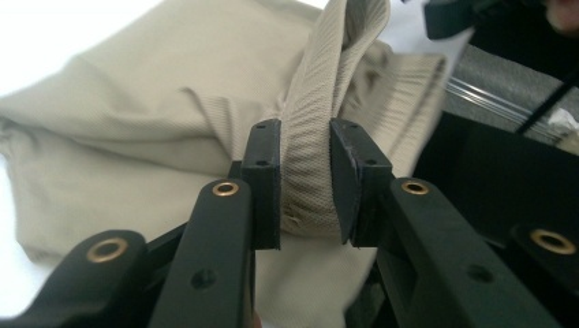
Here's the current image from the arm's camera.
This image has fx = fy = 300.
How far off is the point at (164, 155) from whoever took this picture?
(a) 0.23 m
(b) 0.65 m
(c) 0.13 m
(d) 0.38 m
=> c
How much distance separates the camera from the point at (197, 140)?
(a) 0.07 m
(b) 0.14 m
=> b
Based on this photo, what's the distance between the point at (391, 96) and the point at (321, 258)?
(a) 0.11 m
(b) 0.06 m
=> a
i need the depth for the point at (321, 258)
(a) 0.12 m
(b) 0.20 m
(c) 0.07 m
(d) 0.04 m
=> a
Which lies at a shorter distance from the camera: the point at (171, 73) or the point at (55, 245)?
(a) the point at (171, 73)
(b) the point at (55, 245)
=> b
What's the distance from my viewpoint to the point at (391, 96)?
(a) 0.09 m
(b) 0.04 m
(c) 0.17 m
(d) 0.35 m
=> c
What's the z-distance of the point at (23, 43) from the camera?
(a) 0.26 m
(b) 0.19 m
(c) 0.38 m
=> b
